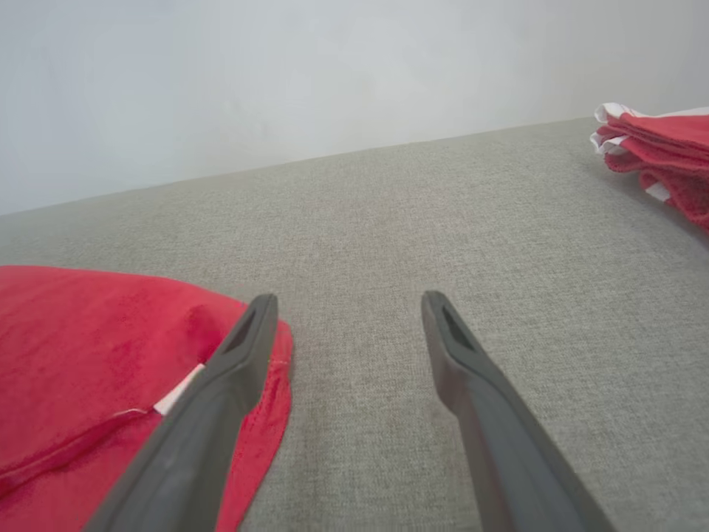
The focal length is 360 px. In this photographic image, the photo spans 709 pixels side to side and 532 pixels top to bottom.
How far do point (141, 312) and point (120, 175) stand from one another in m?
0.53

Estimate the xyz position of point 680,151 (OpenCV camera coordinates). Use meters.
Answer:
(0.186, -0.065, 0.199)

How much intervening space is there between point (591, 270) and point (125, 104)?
0.61m

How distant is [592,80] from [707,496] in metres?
0.57

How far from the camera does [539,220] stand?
0.23 m

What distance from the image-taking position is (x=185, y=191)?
36.6 centimetres

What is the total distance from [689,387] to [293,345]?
6.76 inches

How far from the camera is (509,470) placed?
2.25 inches

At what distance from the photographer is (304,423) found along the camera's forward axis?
0.482 feet

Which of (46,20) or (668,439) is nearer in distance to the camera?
(668,439)

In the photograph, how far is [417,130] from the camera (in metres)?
0.55

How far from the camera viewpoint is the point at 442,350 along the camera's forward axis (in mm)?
86

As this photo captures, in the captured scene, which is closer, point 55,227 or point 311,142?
point 55,227

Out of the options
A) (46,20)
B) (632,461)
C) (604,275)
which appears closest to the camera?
(632,461)

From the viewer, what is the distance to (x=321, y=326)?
0.604ft

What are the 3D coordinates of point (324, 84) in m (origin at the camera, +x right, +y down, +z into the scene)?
(-0.041, -0.252, 0.518)

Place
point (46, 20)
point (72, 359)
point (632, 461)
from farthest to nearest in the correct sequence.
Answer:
point (46, 20) > point (72, 359) > point (632, 461)

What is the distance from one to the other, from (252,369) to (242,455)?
76mm

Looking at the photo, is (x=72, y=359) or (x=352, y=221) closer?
(x=72, y=359)

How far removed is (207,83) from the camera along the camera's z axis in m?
0.52

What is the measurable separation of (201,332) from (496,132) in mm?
356

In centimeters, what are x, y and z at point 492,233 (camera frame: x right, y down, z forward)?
(8.7, -2.1, 22.5)

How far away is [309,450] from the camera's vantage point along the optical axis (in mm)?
138
